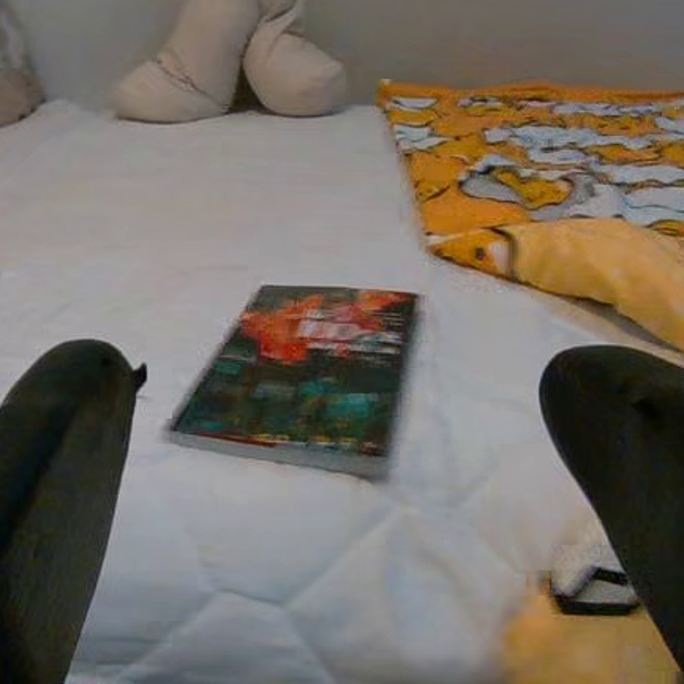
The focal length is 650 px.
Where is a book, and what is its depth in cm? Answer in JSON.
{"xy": [302, 375], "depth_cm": 44.6}
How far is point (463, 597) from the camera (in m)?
0.329
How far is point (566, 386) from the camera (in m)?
0.095
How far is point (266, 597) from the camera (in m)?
0.336
